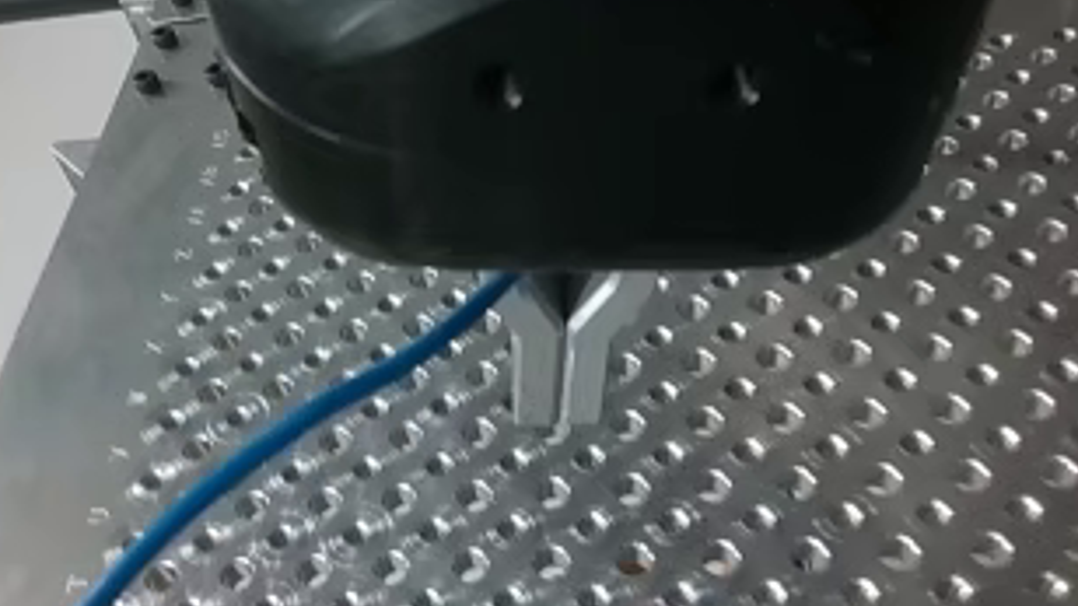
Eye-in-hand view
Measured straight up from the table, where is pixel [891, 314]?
Relative to the table, the height of pixel [891, 314] is 0.0 inches.
